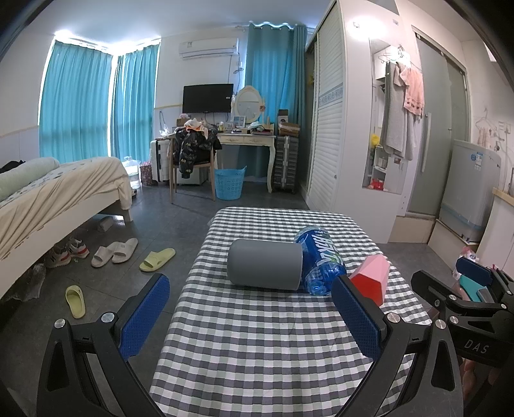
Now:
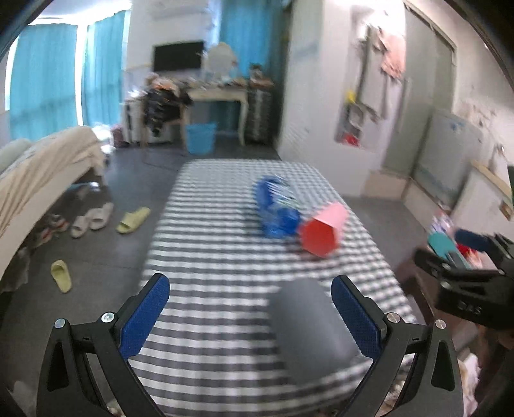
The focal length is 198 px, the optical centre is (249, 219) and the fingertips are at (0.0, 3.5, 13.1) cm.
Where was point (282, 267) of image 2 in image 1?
[324, 326]
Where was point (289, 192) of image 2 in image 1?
[333, 244]
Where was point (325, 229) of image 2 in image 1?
[372, 284]
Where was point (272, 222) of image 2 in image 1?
[316, 278]
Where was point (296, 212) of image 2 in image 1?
[340, 267]
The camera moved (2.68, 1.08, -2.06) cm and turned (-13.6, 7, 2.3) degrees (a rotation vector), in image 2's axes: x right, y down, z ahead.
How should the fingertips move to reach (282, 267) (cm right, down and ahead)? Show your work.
In image 1: (324, 326)
Lens distortion: too large to triangulate
Estimated depth ≈ 27.8 cm
Right of the camera ≈ 4.7 cm
Down from the camera ≈ 6.9 cm
Offset = (right, down, depth) - fingertips = (4.7, 6.9, 27.8) - (0.0, 3.5, 13.1) = (4.7, 3.4, 14.7) cm
Between the fingers? no
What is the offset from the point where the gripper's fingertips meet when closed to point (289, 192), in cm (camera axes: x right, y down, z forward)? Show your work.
In image 1: (333, 244)
Lens distortion: too large to triangulate
Estimated depth ≈ 32.2 cm
Right of the camera = (x - centre x) · depth / focal length = (289 - 249) · 32.2 / 198 = 6.5 cm
Down from the camera = (y - centre y) · depth / focal length = (192 - 219) · 32.2 / 198 = -4.4 cm
Offset = (right, down, depth) - fingertips = (6.5, -4.4, 32.2) - (0.0, 3.5, 13.1) = (6.5, -7.9, 19.1) cm
Between the fingers? no
